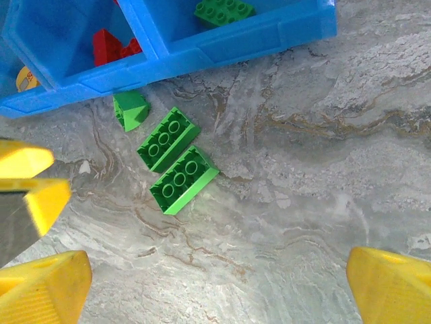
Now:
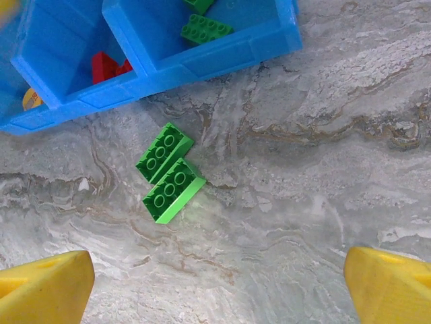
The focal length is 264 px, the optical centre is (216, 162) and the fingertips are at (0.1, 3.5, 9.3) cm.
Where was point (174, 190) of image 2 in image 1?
[185, 180]
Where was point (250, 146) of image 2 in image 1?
[268, 136]
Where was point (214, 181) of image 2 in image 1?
[227, 172]
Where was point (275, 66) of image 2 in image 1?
[300, 49]
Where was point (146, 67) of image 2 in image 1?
[158, 49]
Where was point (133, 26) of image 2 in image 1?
[145, 3]
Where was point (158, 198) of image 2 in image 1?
[167, 188]
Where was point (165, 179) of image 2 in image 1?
[174, 168]
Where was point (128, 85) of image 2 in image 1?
[135, 69]
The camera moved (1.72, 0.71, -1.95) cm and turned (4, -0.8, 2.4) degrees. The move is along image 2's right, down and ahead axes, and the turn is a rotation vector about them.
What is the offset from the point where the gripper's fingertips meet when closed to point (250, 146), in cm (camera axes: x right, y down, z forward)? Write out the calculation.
Same point in image 1: (268, 136)
Lens distortion: small
With the camera's turn undone = (268, 136) rotated by (-4, 0.8, -2.4) degrees = (271, 152)
Parallax in x = 271 − 250 = 21 px
Pixels from centre = 271 − 216 = 55 px
Depth = (focal length × move right − pixels from centre × move ahead) ÷ parallax = (264 × 1.72 − 55 × (-1.95)) ÷ 21 = (454.08 − (-107.25)) ÷ 21 = 561.33 ÷ 21 = 26.7 cm
Right of the camera = (x − centre x) × depth ÷ focal length = (250 − 216) × 26.7 ÷ 264 = 3.4 cm
Down from the camera = (y − centre y) × depth ÷ focal length = (146 − 162) × 26.7 ÷ 264 = -1.6 cm
From the fingertips = (right, down, depth) − fingertips = (3.4, -1.6, 26.7) − (0.1, 3.5, 9.3) = (3.3, -5.1, 17.4) cm
Between the fingers? no
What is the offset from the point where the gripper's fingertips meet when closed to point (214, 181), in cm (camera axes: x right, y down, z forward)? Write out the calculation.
Same point in image 1: (227, 172)
Lens distortion: small
With the camera's turn undone = (227, 172) rotated by (-4, 0.8, -2.4) degrees = (232, 190)
Parallax in x = 232 − 214 = 18 px
Pixels from centre = 232 − 216 = 16 px
Depth = (focal length × move right − pixels from centre × move ahead) ÷ parallax = (264 × 1.72 − 16 × (-1.95)) ÷ 18 = (454.08 − (-31.2)) ÷ 18 = 485.28 ÷ 18 = 27.0 cm
Right of the camera = (x − centre x) × depth ÷ focal length = (214 − 216) × 27.0 ÷ 264 = -0.2 cm
Down from the camera = (y − centre y) × depth ÷ focal length = (181 − 162) × 27.0 ÷ 264 = 1.9 cm
From the fingertips = (right, down, depth) − fingertips = (-0.2, 1.9, 27.0) − (0.1, 3.5, 9.3) = (-0.3, -1.6, 17.7) cm
Between the fingers? no
